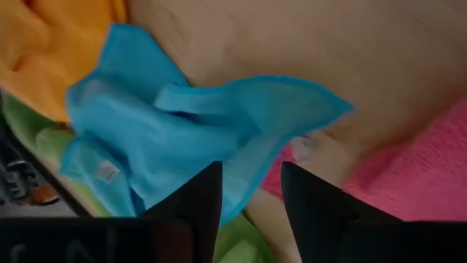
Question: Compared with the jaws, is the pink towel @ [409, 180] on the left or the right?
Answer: Right, judging by the image.

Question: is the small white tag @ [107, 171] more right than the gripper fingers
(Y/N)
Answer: N

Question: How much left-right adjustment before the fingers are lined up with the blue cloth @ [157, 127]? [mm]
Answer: Approximately 80 mm left.

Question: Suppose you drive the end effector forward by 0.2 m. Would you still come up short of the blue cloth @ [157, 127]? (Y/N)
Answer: N

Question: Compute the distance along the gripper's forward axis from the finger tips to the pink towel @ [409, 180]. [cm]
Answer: Close to 2.1 cm.

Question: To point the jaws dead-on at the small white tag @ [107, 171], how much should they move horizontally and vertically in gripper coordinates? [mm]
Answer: You'd move 161 mm left and 81 mm down.

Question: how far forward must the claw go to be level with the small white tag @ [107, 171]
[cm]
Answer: I'd say 14.8 cm.

